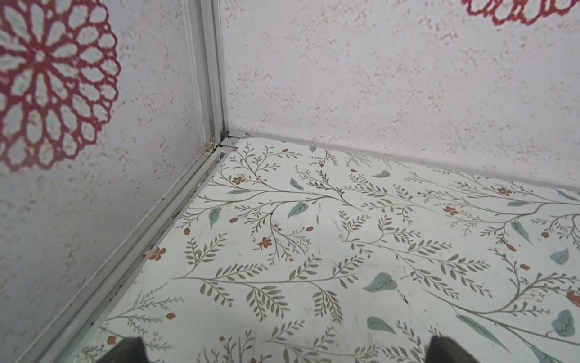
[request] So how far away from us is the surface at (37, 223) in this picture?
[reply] ~26.1 cm.
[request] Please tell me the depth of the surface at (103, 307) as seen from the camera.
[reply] ~27.5 cm.
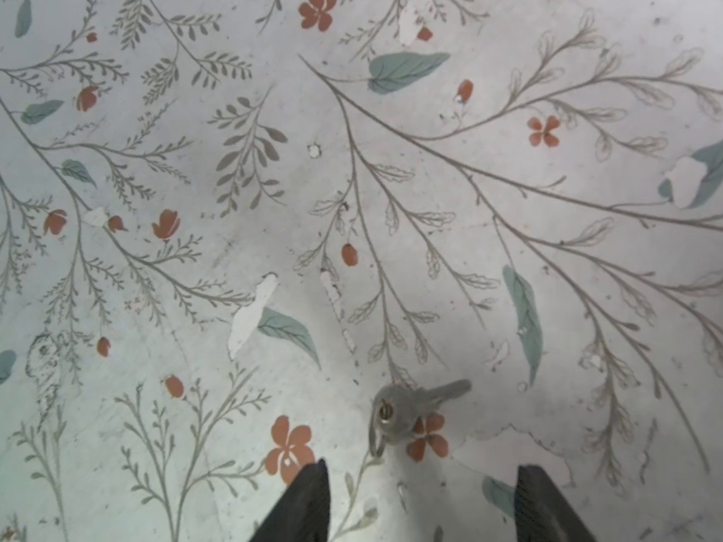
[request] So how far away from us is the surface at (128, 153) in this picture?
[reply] ~19.2 cm.
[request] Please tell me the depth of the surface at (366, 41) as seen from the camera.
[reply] ~16.4 cm.
